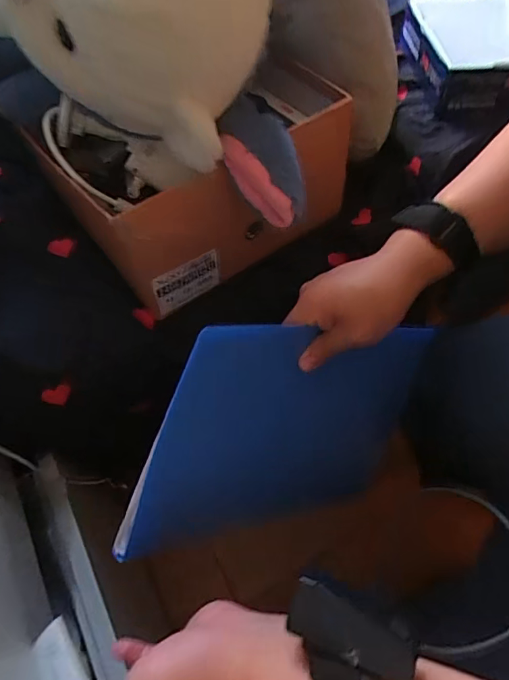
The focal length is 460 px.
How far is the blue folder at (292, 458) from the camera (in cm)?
43.4
